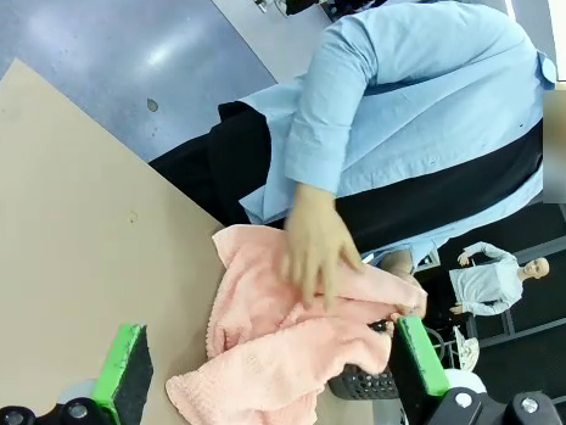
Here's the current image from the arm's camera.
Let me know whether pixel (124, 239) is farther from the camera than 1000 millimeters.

No

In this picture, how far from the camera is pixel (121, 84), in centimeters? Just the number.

192.7

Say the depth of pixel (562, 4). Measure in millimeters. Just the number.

3126

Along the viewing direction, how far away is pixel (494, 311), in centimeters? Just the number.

302.0

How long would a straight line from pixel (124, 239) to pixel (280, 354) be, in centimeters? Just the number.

27.6

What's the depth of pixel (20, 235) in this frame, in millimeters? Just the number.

422

